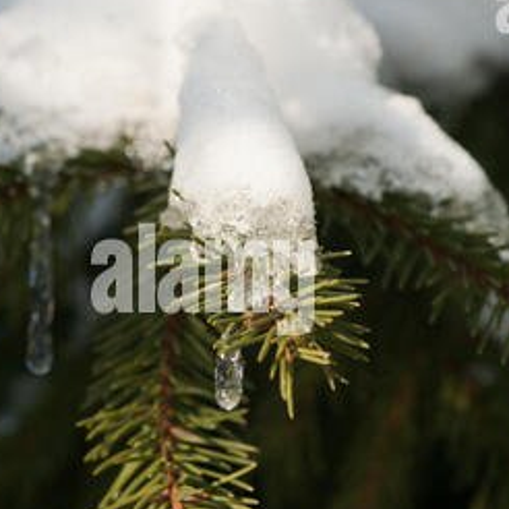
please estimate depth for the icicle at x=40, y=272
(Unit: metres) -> I'd estimate 0.347 metres.
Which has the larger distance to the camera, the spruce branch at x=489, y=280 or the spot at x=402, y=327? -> The spot at x=402, y=327 is the farther one.
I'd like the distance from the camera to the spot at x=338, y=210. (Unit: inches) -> It's 12.7 inches away.
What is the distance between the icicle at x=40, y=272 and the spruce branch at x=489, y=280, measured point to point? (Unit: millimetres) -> That's roughly 130 millimetres.
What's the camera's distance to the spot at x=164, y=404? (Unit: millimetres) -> The depth is 310 millimetres.
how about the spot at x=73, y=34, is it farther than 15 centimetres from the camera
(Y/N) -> Y
